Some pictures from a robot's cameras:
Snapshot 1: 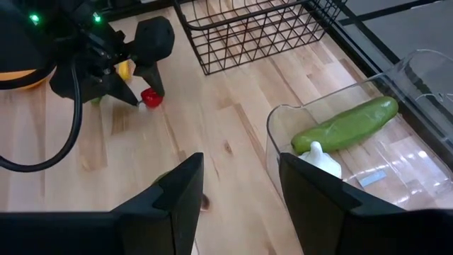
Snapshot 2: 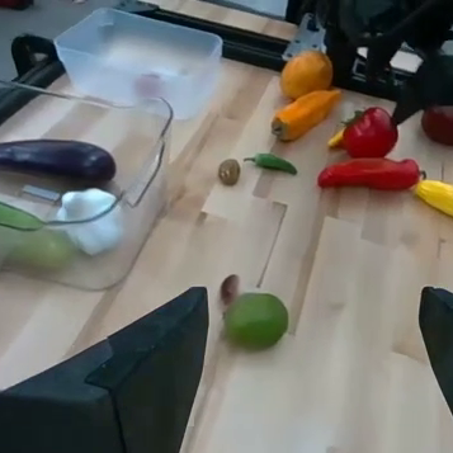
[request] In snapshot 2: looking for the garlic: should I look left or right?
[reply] Left
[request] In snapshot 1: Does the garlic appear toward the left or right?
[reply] Right
